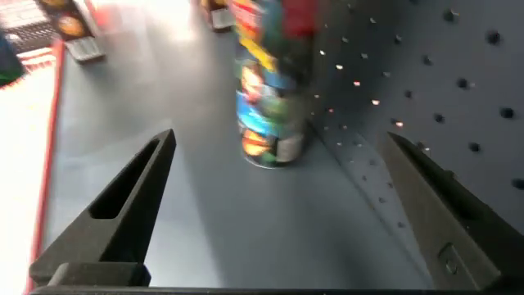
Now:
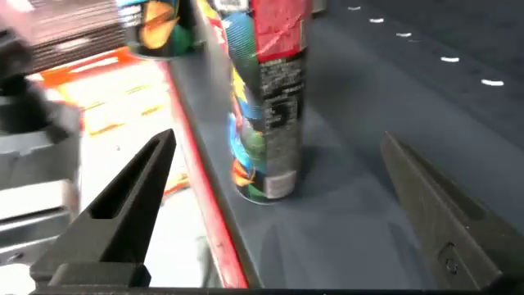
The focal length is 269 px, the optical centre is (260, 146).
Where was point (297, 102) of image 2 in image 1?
moved
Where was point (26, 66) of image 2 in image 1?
out of view
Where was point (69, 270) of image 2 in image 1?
on the gripper
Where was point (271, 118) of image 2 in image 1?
moved
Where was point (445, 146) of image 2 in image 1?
[292, 196]
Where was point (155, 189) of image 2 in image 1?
on the gripper
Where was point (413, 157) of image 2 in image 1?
on the gripper
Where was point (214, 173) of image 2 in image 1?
[47, 212]
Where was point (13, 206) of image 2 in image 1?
out of view
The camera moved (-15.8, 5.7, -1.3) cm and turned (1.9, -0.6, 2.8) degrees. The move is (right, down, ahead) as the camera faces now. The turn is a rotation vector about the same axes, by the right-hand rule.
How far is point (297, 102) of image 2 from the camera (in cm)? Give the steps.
Same point in image 1: it moved, so can't triangulate
Estimated depth: about 18.0 cm
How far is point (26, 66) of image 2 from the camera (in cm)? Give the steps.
Same point in image 1: out of view, so can't triangulate
Estimated depth: about 39.0 cm
